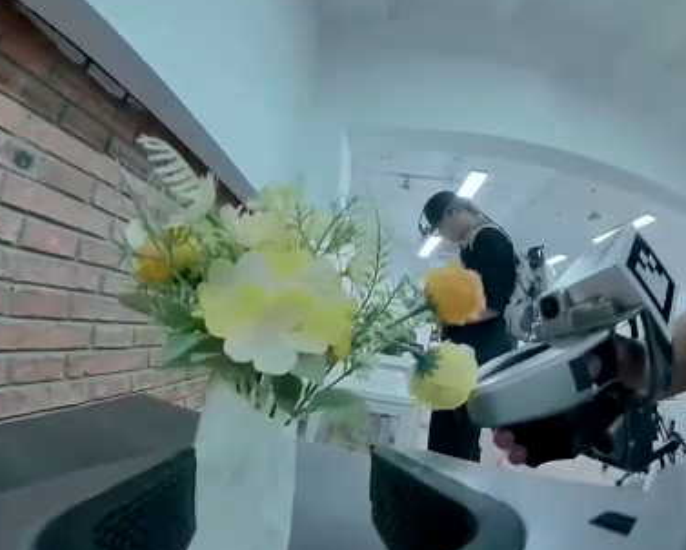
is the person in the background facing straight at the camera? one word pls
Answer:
No
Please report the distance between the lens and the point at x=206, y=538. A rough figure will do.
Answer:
The depth is 10 centimeters.
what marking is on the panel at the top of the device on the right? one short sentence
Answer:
It has a black and white square marker pattern, like a fiducial tag.
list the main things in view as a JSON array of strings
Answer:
["flowers", "white vase", "brick wall", "person in dark clothes and a cap", "handheld device with a black and white marker", "ceiling lights", "black gripper fingers"]
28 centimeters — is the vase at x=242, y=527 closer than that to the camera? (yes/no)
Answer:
yes
